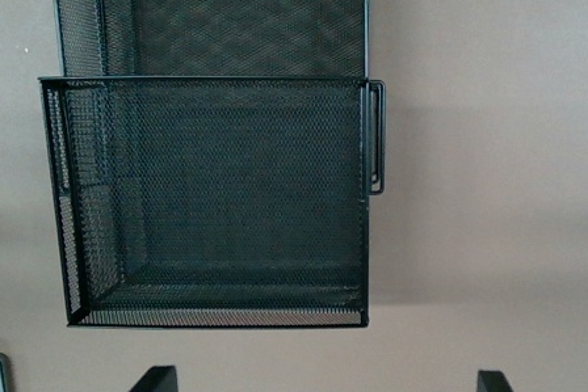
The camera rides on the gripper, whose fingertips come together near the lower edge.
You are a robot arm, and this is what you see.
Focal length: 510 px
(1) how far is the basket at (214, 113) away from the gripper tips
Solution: 41.4 cm
